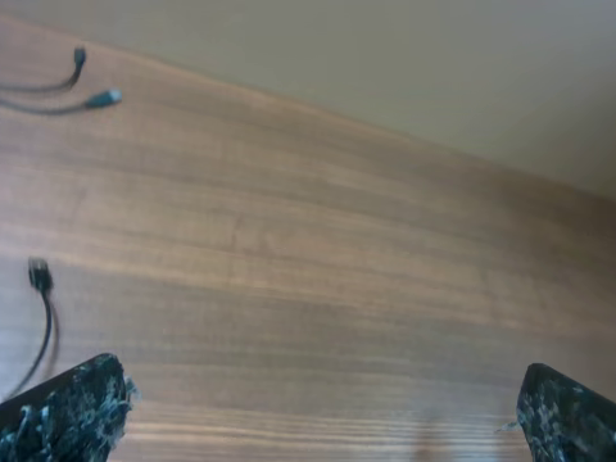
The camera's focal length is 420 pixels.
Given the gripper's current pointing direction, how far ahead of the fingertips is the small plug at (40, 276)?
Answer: 9.6 inches.
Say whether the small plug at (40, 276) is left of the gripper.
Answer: yes
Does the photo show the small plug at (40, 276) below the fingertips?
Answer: No.
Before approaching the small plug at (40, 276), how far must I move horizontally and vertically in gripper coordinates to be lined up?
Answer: Left: 10.2 inches and down: 5.0 inches.
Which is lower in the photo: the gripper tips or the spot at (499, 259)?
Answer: The gripper tips.
